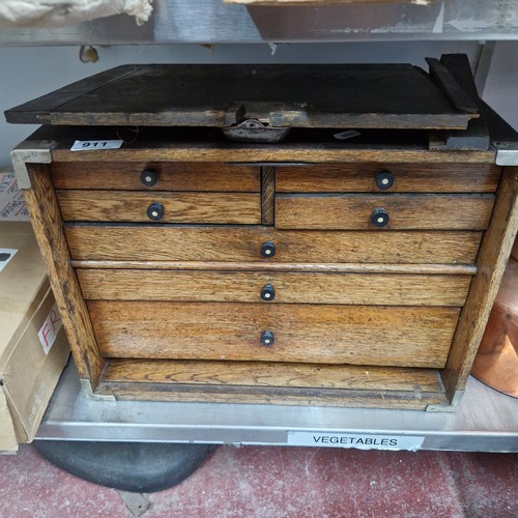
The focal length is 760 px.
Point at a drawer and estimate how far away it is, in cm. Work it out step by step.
Position in the image: (257, 236)
Edge pixels: (67, 239), (478, 249)
Size in pixels = √((478 − 67)² + (249 − 239)²) = 411 px
Physical size ≈ 39.0 cm
Depth = focal length × physical size ÷ size in pixels = 760 × 39.0 ÷ 411 = 72.1 cm
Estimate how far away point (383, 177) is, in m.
0.666
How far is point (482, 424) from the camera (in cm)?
78.4
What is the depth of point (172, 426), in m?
0.788
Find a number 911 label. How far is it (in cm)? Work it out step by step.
Position in the image: (95, 145)
Edge pixels: (70, 147), (121, 143)
Size in pixels = √((121 − 70)² + (147 − 143)²) = 51 px
Physical size ≈ 4.4 cm
Depth = focal length × physical size ÷ size in pixels = 760 × 4.4 ÷ 51 = 65.6 cm
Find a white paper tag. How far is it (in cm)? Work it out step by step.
Position in the image: (355, 440)
Edge pixels: (288, 438), (422, 442)
Size in pixels = √((422 − 288)² + (442 − 438)²) = 134 px
Physical size ≈ 13.9 cm
Depth = focal length × physical size ÷ size in pixels = 760 × 13.9 ÷ 134 = 78.8 cm
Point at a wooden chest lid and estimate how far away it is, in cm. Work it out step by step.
Position in the image: (254, 97)
Edge pixels: (5, 114), (473, 106)
Size in pixels = √((473 − 5)² + (114 − 106)²) = 468 px
Physical size ≈ 41.2 cm
Depth = focal length × physical size ÷ size in pixels = 760 × 41.2 ÷ 468 = 66.9 cm
